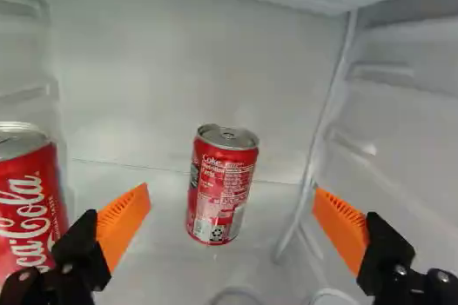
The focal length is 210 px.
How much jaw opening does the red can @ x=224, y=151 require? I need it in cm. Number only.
5.0
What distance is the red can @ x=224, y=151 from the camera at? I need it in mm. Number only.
159
